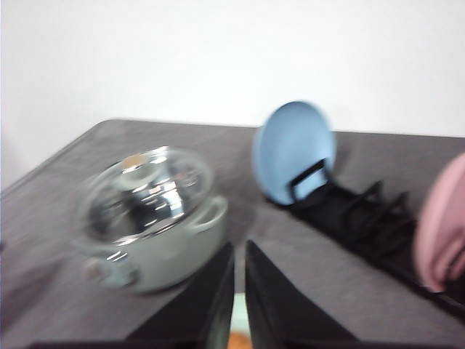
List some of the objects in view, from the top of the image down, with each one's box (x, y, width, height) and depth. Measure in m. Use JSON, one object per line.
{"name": "blue plate", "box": [252, 102, 84, 103], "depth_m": 0.667}
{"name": "gray cooking pot", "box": [75, 147, 152, 145], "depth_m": 0.599}
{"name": "pink plate", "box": [413, 153, 52, 139], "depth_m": 0.480}
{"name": "black dish rack", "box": [267, 159, 198, 162], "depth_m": 0.569}

